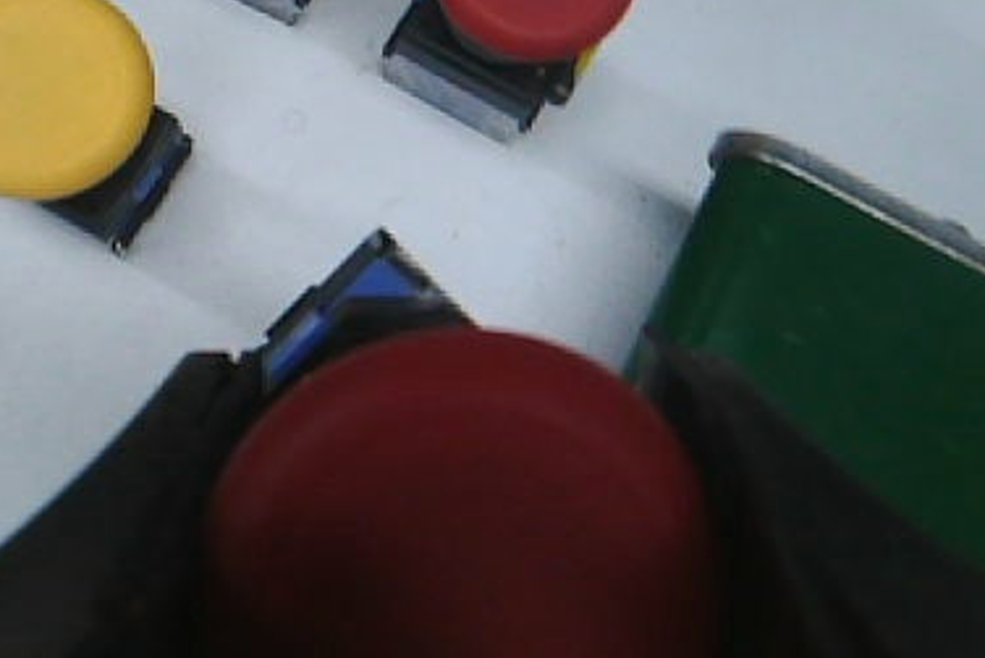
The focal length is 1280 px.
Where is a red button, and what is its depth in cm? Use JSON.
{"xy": [457, 567], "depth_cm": 9.4}
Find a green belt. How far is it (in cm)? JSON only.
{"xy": [965, 412], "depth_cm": 22.8}
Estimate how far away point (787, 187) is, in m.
0.232
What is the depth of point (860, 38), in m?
0.318
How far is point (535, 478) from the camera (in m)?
0.096
